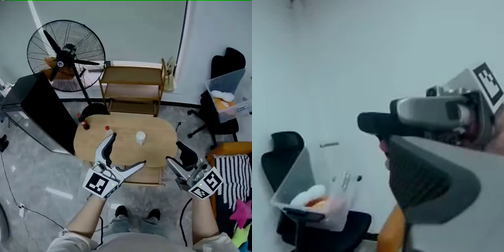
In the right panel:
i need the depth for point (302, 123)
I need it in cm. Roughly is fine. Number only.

172

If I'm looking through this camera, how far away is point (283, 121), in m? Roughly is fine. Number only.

1.47

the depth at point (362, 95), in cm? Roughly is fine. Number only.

174

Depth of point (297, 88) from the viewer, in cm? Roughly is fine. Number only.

170

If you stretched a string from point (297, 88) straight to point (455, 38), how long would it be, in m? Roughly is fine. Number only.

1.48

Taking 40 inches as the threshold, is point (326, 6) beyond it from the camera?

Yes

